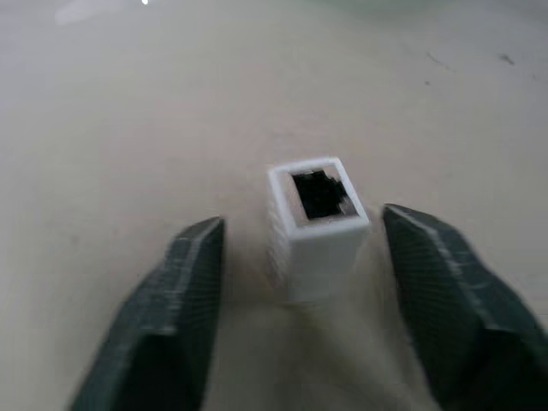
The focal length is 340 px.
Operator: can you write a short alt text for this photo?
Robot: a small white block with a dark square opening on top sits on a pale surface between two dark gripper fingers.
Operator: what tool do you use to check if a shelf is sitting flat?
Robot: a spirit level
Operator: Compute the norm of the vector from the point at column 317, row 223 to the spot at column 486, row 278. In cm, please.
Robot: approx. 3.5 cm
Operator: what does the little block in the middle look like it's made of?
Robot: it looks like it's made of hard plastic.
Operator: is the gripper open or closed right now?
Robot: it's open, with a clear gap between the two fingers.
